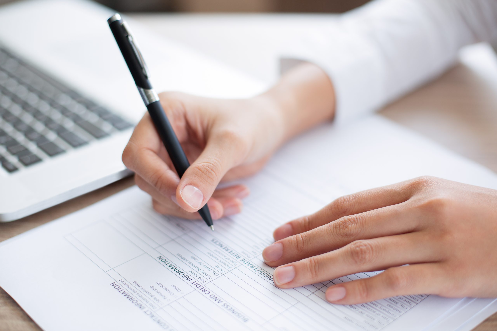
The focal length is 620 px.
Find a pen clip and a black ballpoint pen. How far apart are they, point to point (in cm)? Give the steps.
Pen clip: pixel (136, 50), depth ≈ 35.0 cm
Black ballpoint pen: pixel (151, 100), depth ≈ 35.8 cm
Gap in the image plane ≈ 2.8 cm
Depth gap = 35.8 − 35.0 = 0.8 cm
Distance = √(gap in the image plane² + depth gap²) = √(2.8² + 0.8²) = 2.9 cm
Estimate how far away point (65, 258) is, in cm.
33.6
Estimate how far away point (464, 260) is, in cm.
30.6
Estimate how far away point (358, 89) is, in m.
0.46
